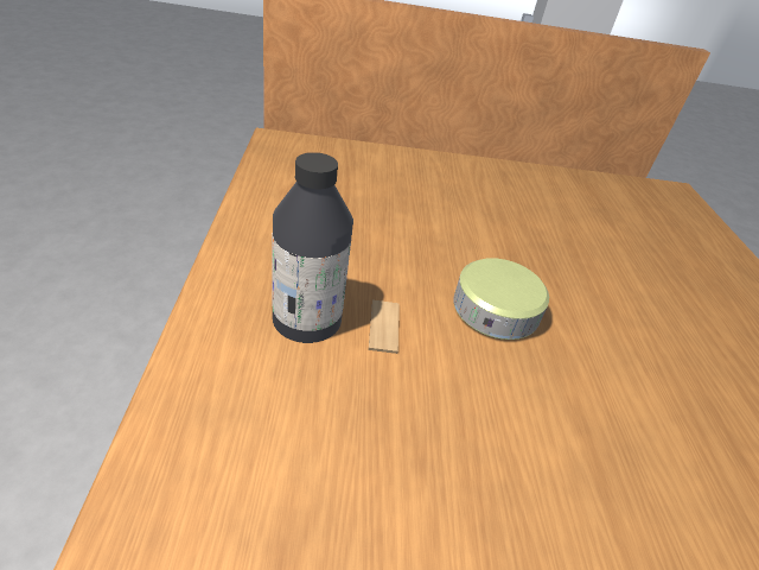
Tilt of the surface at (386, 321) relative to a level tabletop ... 0°
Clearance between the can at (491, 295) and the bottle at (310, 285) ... 0.110 meters
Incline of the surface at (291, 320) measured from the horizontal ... 90°
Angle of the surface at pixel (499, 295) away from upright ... 90°
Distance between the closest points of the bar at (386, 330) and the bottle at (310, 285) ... 0.026 meters
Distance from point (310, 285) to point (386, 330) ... 0.094 meters
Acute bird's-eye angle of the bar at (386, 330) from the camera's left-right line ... 87°
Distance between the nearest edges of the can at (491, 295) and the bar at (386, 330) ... 0.054 meters
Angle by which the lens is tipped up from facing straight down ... 51°
